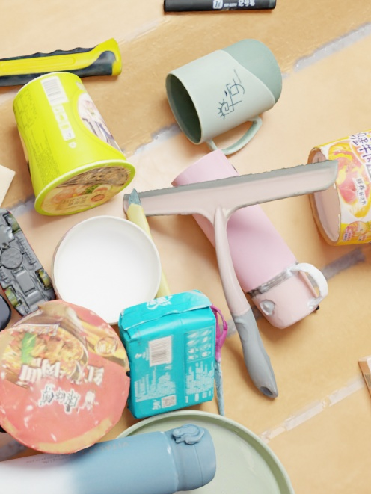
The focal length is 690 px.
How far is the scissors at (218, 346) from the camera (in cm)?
72.4
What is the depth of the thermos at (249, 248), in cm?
73.0
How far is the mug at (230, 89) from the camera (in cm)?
75.7
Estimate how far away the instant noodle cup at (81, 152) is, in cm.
72.5
